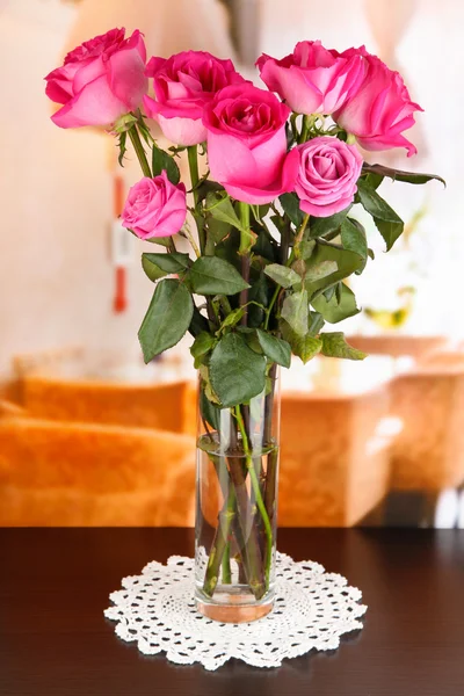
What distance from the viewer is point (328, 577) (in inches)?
46.4

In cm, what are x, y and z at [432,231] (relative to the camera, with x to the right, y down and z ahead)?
(31, -18, 133)

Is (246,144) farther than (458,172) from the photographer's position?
No

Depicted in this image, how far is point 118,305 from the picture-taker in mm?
1325

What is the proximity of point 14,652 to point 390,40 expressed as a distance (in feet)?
3.26

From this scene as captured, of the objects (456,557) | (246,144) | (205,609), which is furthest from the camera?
(456,557)

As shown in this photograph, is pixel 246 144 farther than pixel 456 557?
No

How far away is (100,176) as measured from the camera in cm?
130

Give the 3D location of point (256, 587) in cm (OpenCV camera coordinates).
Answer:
(3, 29, 103)

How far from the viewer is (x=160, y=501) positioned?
137 centimetres

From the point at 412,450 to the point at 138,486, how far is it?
44cm

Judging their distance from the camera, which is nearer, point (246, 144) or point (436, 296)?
point (246, 144)

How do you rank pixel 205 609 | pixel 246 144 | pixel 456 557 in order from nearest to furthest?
pixel 246 144 → pixel 205 609 → pixel 456 557

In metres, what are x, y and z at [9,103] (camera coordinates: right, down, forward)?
(-0.33, -0.36, 1.27)

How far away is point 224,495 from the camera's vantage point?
100cm

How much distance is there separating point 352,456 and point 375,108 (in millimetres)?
656

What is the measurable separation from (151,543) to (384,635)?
414mm

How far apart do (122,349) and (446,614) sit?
23.8 inches

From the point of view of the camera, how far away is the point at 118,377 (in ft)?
4.37

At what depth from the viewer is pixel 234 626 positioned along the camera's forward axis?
1.02 meters

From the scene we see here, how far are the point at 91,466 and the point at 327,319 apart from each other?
510 millimetres

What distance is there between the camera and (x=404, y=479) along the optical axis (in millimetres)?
1388

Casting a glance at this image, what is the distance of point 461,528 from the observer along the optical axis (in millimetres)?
1401
